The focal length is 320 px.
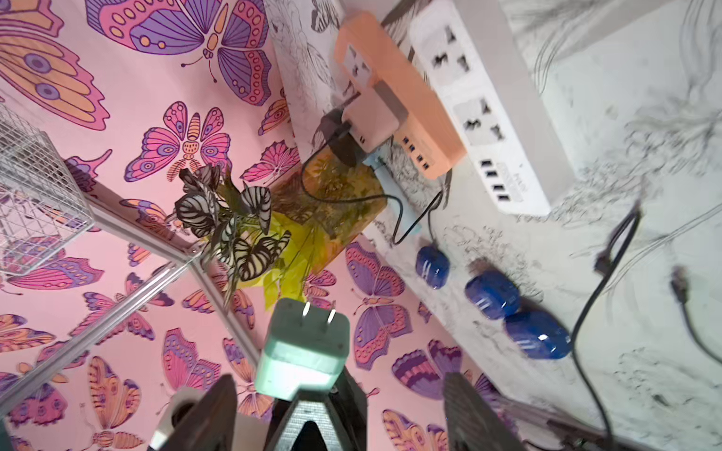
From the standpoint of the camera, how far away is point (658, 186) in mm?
200

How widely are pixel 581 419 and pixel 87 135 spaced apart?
0.822 meters

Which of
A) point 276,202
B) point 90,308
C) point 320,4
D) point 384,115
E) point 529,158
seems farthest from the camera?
point 90,308

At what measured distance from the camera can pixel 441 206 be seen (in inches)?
16.34

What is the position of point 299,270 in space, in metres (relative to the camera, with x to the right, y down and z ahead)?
(-0.097, 0.064, 0.490)

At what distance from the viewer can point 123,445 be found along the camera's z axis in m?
0.736

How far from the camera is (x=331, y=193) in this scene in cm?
49.4

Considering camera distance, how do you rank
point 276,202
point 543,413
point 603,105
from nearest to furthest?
point 603,105 < point 276,202 < point 543,413

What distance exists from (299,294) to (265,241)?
11.4 centimetres

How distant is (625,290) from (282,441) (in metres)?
0.277

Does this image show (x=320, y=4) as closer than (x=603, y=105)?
No

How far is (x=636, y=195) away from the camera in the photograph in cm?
21.3

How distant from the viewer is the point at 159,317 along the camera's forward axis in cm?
81.9

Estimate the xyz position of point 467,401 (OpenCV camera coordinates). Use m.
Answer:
(0.027, 0.041, 0.085)

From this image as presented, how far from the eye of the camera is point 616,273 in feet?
0.875

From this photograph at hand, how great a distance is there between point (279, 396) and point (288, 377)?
0.061ft

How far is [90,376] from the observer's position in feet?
2.523

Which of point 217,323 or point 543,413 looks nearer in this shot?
point 543,413

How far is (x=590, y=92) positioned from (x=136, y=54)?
0.515 metres

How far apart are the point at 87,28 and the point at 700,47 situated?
540 millimetres

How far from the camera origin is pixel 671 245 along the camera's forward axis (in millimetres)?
218

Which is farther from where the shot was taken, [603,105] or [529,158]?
[529,158]

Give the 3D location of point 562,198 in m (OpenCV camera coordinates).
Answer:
(0.156, -0.020, 0.260)
